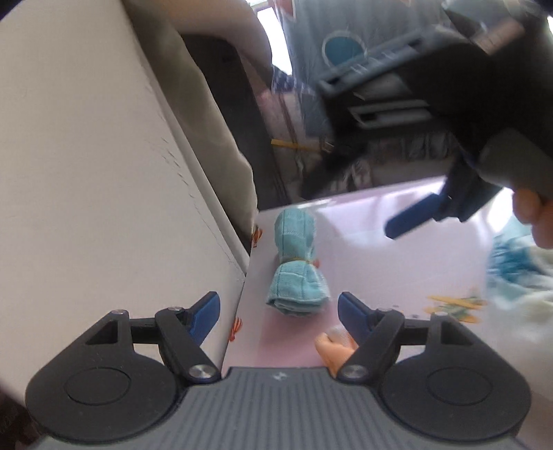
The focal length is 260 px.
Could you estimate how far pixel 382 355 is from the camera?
0.07 meters

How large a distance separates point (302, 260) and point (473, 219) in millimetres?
272

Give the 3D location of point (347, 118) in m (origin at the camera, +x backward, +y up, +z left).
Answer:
(-0.095, 0.047, -0.028)

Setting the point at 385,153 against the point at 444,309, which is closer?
the point at 444,309

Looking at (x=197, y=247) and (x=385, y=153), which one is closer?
(x=197, y=247)

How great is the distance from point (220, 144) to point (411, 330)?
34.4 cm

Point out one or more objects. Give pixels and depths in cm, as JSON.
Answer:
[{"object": "pink table", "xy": [397, 249], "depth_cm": 33.0}, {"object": "towel", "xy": [296, 268], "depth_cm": 31.3}, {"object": "beige wall", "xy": [103, 172], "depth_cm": 17.8}]

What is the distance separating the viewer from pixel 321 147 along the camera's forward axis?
1.40 metres

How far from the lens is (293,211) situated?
363 millimetres

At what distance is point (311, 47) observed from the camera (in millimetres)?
988

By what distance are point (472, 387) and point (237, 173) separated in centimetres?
38.6

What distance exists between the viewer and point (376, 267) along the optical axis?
1.052 feet

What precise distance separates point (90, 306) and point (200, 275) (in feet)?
0.51

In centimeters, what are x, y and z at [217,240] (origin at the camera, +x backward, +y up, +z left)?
(-34.4, -0.8, 8.4)

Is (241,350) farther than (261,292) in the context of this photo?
No

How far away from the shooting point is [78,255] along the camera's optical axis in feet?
0.49

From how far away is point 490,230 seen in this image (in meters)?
0.28

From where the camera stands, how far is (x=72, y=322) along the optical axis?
0.435 ft
